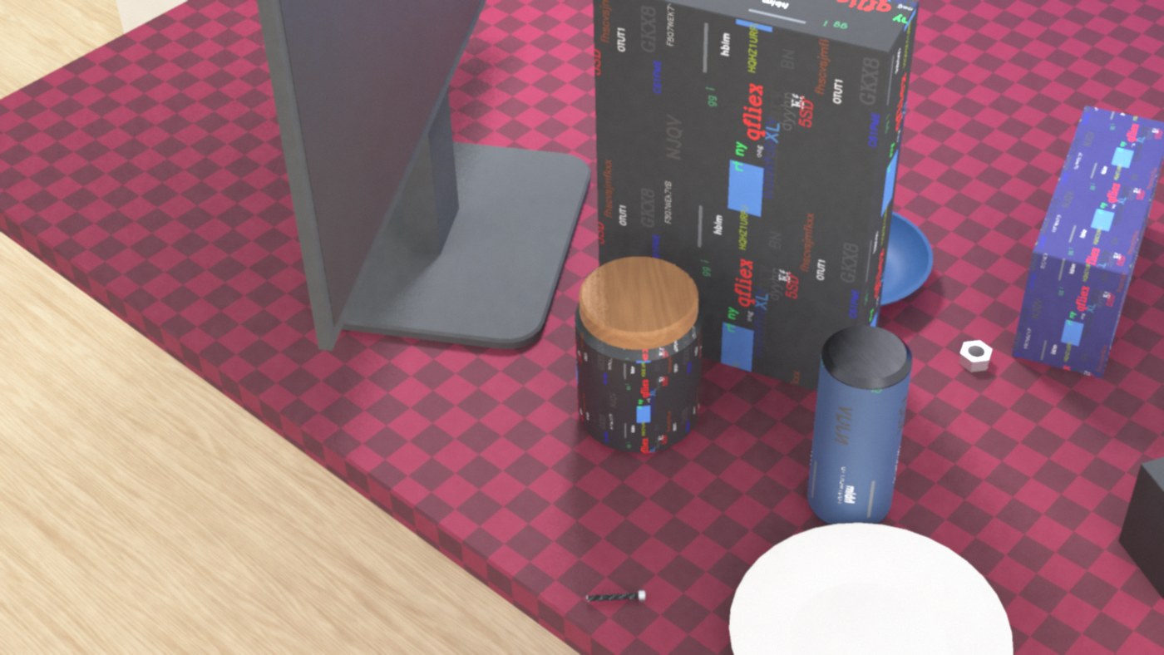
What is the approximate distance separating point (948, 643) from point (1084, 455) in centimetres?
19.0

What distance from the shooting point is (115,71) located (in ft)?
4.818

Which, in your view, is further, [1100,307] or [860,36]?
[1100,307]

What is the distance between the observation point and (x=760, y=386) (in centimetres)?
117.3

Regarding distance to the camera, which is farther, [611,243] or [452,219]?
[452,219]

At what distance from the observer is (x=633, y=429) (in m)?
1.108

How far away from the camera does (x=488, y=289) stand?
123.8cm

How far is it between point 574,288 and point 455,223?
0.366 ft

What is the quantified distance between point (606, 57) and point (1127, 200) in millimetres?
376

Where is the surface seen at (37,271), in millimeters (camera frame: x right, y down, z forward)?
(-807, -83, 2541)

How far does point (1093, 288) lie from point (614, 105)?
13.29 inches

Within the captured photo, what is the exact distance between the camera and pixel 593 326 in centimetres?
106.8

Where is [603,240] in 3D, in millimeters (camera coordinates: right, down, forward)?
(14, -59, 1163)

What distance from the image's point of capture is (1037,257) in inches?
44.31

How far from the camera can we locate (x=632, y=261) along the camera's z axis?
110.4cm

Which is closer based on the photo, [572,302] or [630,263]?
[630,263]

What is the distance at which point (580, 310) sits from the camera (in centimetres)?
108.0
